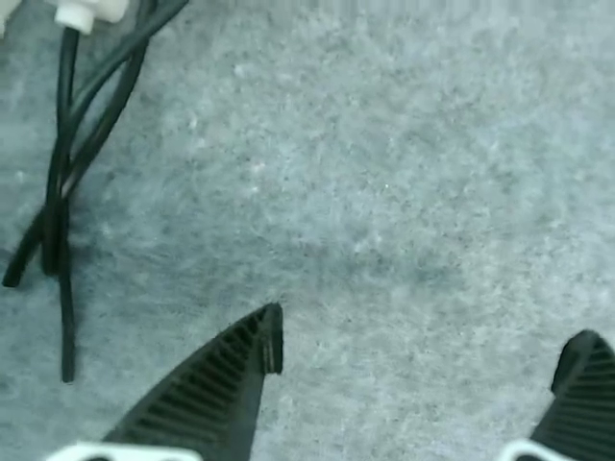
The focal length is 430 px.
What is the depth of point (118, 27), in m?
0.157
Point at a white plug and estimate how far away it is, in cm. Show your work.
Location: (78, 19)
Edge pixels: (55, 17), (121, 17)
Span in the image = 121 - 55 = 66 px
Physical span ≈ 2.3 cm
Depth = focal length * physical span / span in the image = 430 * 2.3 / 66 = 15.0 cm
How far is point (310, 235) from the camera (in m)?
0.156
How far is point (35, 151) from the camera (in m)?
0.158
